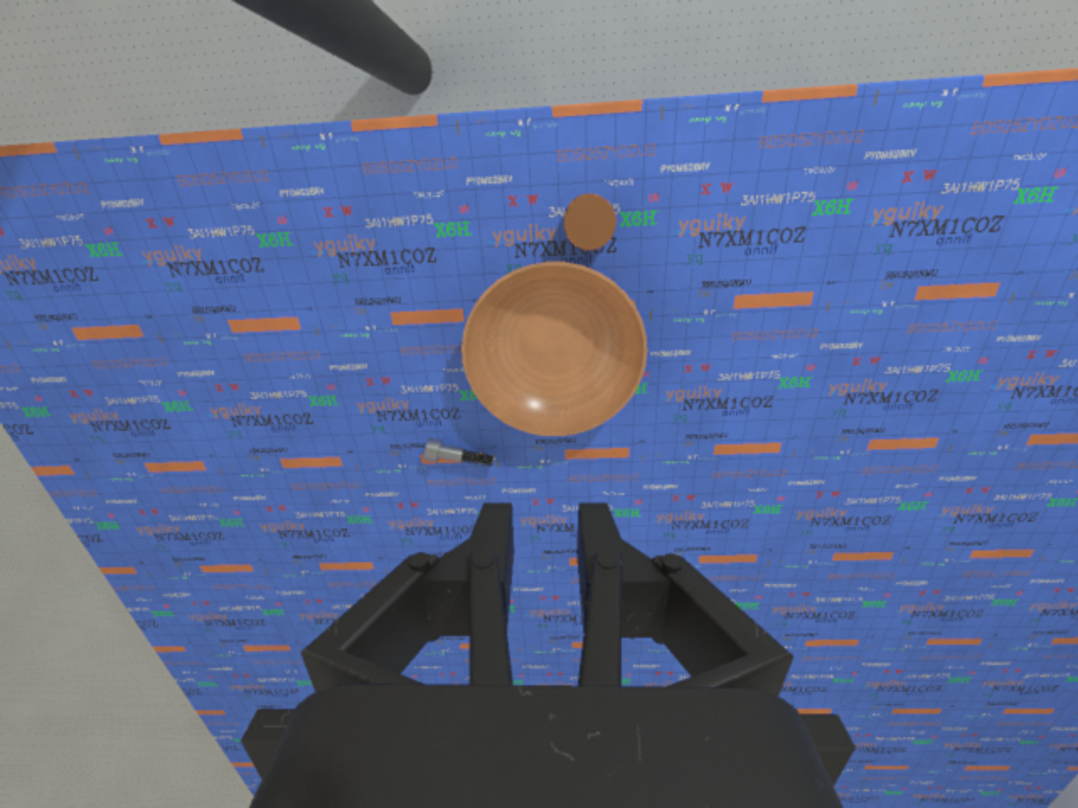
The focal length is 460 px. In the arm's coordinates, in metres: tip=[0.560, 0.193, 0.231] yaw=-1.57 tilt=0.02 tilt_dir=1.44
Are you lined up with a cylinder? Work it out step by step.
Cylinder: pixel (590, 221)
Spot straight below the gripper: (551, 287)
Gap right in the image ≈ 0.031 m
Gap up in the image ≈ 0.058 m
Image right, in the arm's axes = (cos(yaw), sin(yaw)) = (cos(-1.57), sin(-1.57)) = (0.001, -1.000)
Image up, in the arm's axes = (-sin(yaw), cos(yaw)) = (1.000, 0.001)
Move = gap right * image right + gap up * image up = 0.031 * (0.001, -1.000) + 0.058 * (1.000, 0.001) = (0.058, -0.031) m
New position = tip + move = (0.560, 0.193) + (0.058, -0.031) = (0.618, 0.162) m
Distance to move = sqrt(0.058^2 + (-0.031)^2) = 0.066 m
Lined up (within 0.02 m)? 0.066 >= 0.02, so no
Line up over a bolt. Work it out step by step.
Bolt: pixel (455, 453)
Spot straight below the gripper: (551, 287)
Gap right in the image ≈ -0.102 m
Gap up in the image ≈ -0.175 m
Image right, in the arm's axes = (cos(yaw), sin(yaw)) = (cos(-1.57), sin(-1.57)) = (0.001, -1.000)
Image up, in the arm's axes = (-sin(yaw), cos(yaw)) = (1.000, 0.001)
Move = gap right * image right + gap up * image up = -0.102 * (0.001, -1.000) + (-0.175) * (1.000, 0.001) = (-0.175, 0.102) m
New position = tip + move = (0.560, 0.193) + (-0.175, 0.102) = (0.385, 0.295) m
Distance to move = sqrt((-0.175)^2 + 0.102^2) = 0.203 m
Lined up already (within 0.02 m)? 0.203 >= 0.02, so no
